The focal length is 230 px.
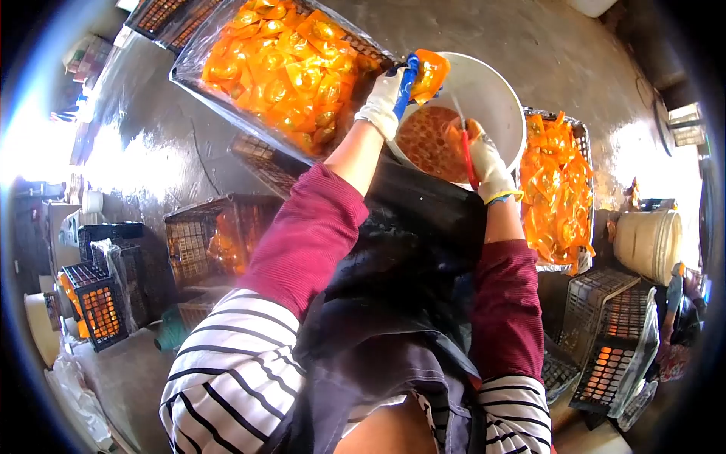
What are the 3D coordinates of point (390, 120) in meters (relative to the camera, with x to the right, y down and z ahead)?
(0.037, -0.142, 0.310)

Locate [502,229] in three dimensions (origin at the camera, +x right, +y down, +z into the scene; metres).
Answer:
(0.193, 0.011, 0.285)

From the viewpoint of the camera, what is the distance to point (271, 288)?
191mm

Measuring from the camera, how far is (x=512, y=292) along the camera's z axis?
24.4cm

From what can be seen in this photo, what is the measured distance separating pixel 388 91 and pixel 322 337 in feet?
1.062

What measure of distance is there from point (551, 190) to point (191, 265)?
128.3 centimetres

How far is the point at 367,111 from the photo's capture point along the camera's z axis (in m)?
0.306

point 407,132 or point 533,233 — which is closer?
point 533,233

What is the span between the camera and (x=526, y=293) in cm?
24.0

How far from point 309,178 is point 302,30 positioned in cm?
39.9

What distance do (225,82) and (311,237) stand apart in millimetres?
452

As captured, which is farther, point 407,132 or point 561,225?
point 407,132

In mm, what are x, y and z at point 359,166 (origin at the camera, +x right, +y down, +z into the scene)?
(-7, -74, 313)

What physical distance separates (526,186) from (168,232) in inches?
48.07

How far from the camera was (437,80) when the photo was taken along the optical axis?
12.17 inches

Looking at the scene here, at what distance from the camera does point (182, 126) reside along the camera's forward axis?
92.4 centimetres

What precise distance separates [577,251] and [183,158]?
168.2cm

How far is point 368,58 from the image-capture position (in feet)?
1.507

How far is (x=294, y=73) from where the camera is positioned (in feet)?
1.358

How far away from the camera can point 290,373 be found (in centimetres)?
14.2
